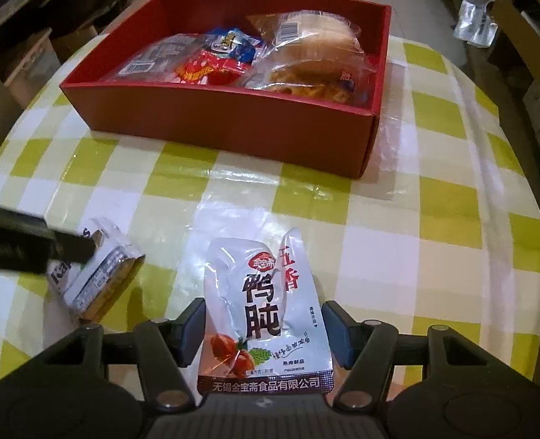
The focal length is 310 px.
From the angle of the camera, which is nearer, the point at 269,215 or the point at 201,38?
the point at 269,215

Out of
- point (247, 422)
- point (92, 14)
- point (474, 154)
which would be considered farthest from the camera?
point (92, 14)

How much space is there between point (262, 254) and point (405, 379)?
12.4 centimetres

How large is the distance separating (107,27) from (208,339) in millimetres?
724

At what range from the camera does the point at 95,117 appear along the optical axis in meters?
0.264

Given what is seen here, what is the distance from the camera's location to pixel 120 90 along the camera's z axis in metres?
0.216

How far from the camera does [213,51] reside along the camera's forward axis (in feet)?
0.958

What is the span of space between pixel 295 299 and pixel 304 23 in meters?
0.203

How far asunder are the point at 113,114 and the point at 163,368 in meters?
0.256

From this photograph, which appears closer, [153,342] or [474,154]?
[153,342]

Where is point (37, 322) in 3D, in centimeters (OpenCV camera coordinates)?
(-20.0, 8.5, 20.2)

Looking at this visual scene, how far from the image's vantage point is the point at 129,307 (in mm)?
204

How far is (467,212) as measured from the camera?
8.31 inches

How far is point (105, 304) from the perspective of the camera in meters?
0.206

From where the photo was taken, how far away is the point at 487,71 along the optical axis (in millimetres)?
508

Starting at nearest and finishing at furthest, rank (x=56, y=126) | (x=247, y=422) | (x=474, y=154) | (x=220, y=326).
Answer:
(x=247, y=422) < (x=220, y=326) < (x=474, y=154) < (x=56, y=126)

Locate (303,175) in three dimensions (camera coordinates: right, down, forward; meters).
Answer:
(0.026, -0.034, 0.238)

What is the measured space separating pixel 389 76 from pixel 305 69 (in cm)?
12.5

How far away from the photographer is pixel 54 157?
0.924ft

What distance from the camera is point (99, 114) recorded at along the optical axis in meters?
0.258

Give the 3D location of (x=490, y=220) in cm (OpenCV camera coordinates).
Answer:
(18.0, -0.1, 20.9)

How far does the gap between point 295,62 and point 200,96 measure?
0.241 feet

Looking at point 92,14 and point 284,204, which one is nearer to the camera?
point 284,204
